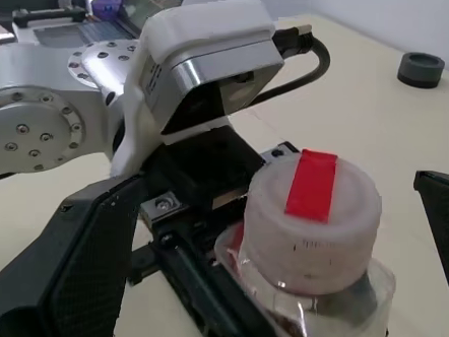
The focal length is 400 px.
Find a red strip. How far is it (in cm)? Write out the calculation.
Location: (310, 195)
Endpoints: (292, 181), (332, 189)
Size in the image = √((332 - 292)² + (189 - 181)²) = 41 px
Actual size ≈ 1.2 cm
Depth = focal length × actual size / size in the image = 400 × 1.2 / 41 = 11.7 cm
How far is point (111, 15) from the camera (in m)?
1.054
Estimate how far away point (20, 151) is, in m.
0.204
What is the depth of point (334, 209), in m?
0.111
